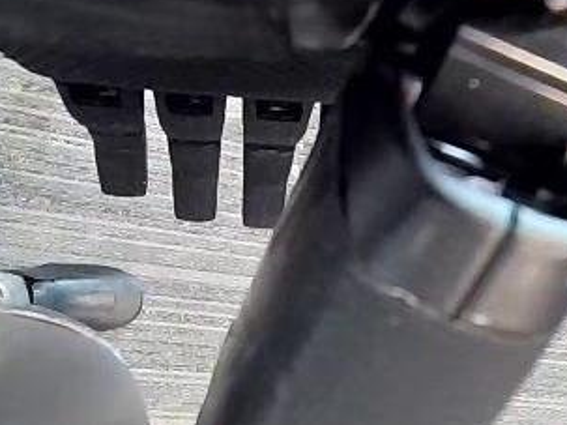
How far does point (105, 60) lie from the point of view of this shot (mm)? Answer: Depth: 78 millimetres.
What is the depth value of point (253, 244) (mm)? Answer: About 691 millimetres.
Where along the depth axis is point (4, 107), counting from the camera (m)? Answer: Close to 0.632 metres.
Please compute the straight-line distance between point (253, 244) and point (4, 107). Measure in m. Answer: The distance is about 0.316 metres.
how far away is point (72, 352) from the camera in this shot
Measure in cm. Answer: Roughly 9.6 centimetres from the viewpoint.
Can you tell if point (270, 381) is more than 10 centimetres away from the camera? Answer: No
